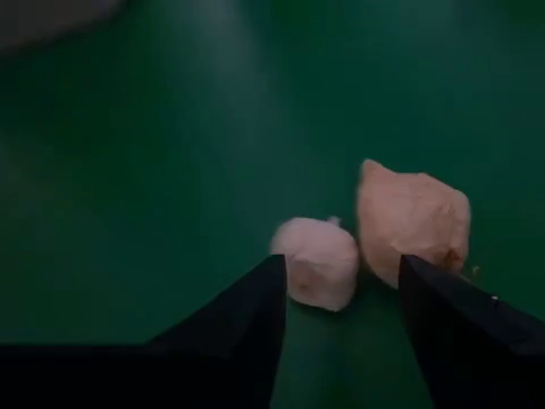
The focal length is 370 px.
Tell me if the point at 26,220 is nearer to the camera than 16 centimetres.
no
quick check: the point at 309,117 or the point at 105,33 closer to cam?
the point at 309,117
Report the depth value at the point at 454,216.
roughly 11.7 centimetres
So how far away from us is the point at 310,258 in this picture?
roughly 13.0 centimetres
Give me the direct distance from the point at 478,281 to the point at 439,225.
roughly 3.7 centimetres
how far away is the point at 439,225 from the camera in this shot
roughly 11.6 centimetres
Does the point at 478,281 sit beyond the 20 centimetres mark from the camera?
no
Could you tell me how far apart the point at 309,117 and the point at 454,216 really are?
roughly 11.1 centimetres
